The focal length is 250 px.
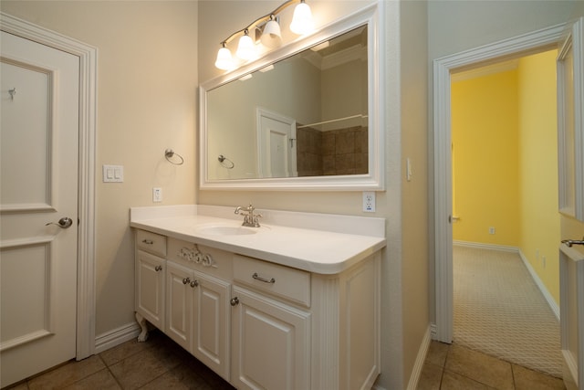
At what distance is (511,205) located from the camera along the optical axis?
4.07 m

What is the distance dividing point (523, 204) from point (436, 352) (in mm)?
3332

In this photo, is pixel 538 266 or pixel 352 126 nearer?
pixel 352 126

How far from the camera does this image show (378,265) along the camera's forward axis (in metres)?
1.21

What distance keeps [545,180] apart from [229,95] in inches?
130

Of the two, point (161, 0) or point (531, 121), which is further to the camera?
point (531, 121)

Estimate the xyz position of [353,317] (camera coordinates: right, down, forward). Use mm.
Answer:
(243, 483, 994)

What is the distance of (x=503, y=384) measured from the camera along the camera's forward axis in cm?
139

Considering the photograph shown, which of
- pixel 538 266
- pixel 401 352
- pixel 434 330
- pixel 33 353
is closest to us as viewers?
pixel 401 352

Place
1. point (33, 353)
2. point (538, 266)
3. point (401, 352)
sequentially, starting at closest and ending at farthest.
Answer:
point (401, 352) → point (33, 353) → point (538, 266)

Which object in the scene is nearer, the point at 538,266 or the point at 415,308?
the point at 415,308

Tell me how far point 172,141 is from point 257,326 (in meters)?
1.62

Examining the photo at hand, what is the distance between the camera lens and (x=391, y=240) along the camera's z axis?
1.22 metres

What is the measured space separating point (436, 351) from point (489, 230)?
353 cm

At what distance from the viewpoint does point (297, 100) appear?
1644 millimetres

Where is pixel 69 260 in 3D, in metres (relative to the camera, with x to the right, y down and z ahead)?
(-1.37, 0.40, 1.55)

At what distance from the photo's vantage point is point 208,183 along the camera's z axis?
6.94 ft

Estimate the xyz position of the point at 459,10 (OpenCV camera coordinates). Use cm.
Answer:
(112, -124, 169)

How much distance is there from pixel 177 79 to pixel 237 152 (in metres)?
0.80

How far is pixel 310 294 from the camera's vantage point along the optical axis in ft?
2.89

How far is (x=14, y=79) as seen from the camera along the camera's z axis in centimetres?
136

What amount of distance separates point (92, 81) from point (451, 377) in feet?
9.26

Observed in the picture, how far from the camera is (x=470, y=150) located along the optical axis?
441 cm
